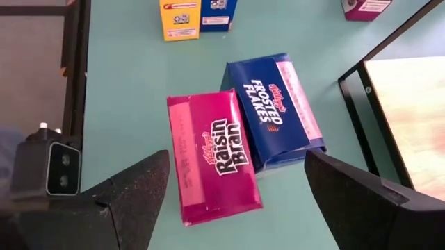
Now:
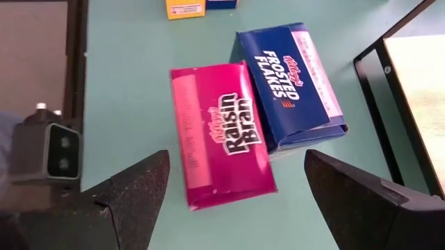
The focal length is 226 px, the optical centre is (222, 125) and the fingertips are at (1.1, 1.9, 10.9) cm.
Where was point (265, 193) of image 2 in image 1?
[252, 209]
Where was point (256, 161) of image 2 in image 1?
[244, 180]
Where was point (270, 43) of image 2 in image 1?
[257, 72]
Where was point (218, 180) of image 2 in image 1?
[210, 198]
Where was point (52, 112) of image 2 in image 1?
[53, 131]
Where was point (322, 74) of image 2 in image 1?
[303, 101]
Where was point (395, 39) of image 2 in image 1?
[375, 61]
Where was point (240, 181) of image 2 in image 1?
[230, 199]
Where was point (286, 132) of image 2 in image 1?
[271, 154]
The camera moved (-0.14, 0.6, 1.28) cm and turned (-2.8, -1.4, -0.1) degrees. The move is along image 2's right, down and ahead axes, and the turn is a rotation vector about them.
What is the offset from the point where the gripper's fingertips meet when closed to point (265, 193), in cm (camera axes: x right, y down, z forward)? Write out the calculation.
In image 1: (252, 209)
Lens distortion: small
With the camera's turn undone = (252, 209) rotated by (2.8, 1.4, 0.1) degrees = (257, 197)
Parallax in x = 257 − 265 = -8 px, too small to triangulate
Depth ≈ 10.1 cm
Right of the camera = (x − centre x) × depth ÷ focal length = (265 − 222) × 10.1 ÷ 226 = 1.9 cm
Down from the camera = (y − centre y) × depth ÷ focal length = (193 − 125) × 10.1 ÷ 226 = 3.0 cm
From the fingertips = (right, down, depth) − fingertips = (1.9, 3.0, 10.1) − (1.1, 1.9, 10.9) = (0.8, 1.1, -0.8) cm
Would the fingertips close on that exact spot? yes
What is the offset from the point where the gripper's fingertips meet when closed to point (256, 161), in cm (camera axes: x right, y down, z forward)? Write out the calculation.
In image 1: (244, 180)
Lens distortion: small
With the camera's turn undone = (244, 180) rotated by (2.8, 1.4, 0.1) degrees = (249, 169)
Parallax in y = 169 − 161 = 8 px, too small to triangulate
Depth ≈ 10.2 cm
Right of the camera = (x − centre x) × depth ÷ focal length = (256 − 222) × 10.2 ÷ 226 = 1.5 cm
Down from the camera = (y − centre y) × depth ÷ focal length = (161 − 125) × 10.2 ÷ 226 = 1.6 cm
From the fingertips = (right, down, depth) − fingertips = (1.5, 1.6, 10.2) − (1.1, 1.9, 10.9) = (0.4, -0.3, -0.7) cm
Would the fingertips close on that exact spot? yes
